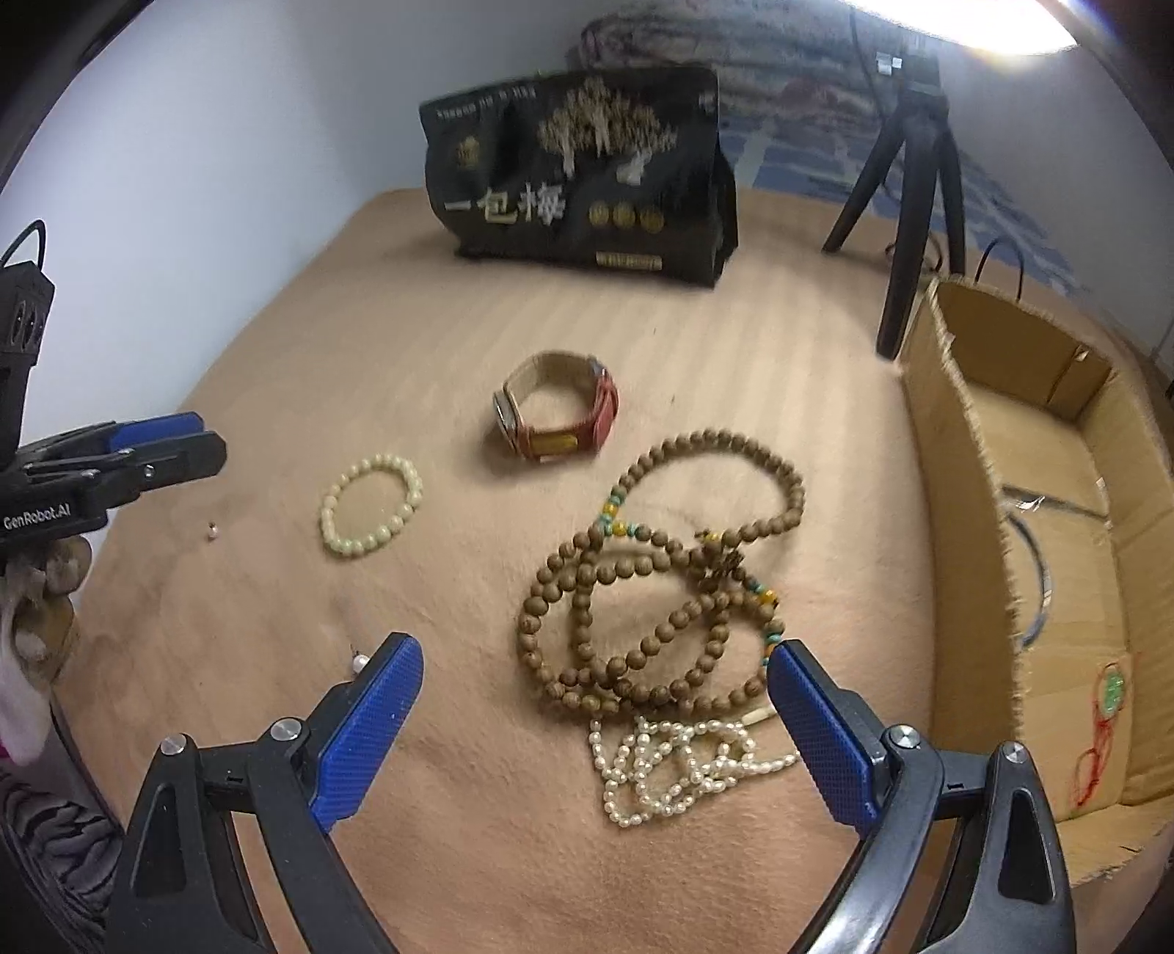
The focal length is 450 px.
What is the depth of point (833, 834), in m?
0.110
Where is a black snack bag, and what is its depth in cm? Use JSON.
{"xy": [588, 166], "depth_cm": 23.1}
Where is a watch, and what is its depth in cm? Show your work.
Pixel: (580, 372)
Edges: (496, 413), (617, 393)
Apparent size = sqrt((617 - 496)^2 + (413 - 393)^2) = 123 px
Physical size: about 5.6 cm
Depth = focal length * physical size / apparent size = 450 * 5.6 / 123 = 20.5 cm
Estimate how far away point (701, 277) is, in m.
0.260
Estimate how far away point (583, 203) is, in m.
0.252
